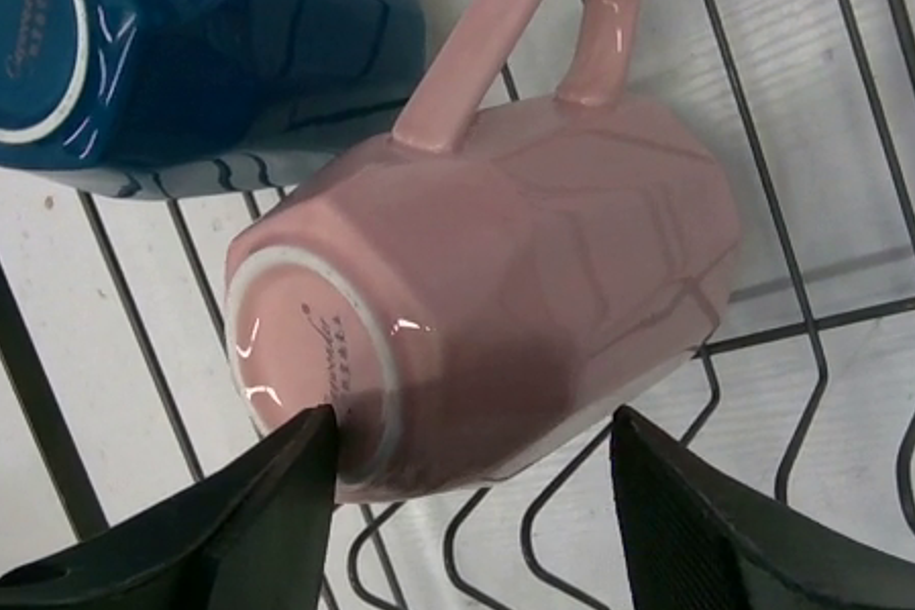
<question>I want a half-size crop that includes the blue mug at column 145, row 23. Which half do I discard, left or right?</question>
<answer>right</answer>
<question>To push the blue mug at column 145, row 23 off the nearer of the photo's left and right edges, which side of it do I poke, right or left?</question>
<answer>right</answer>
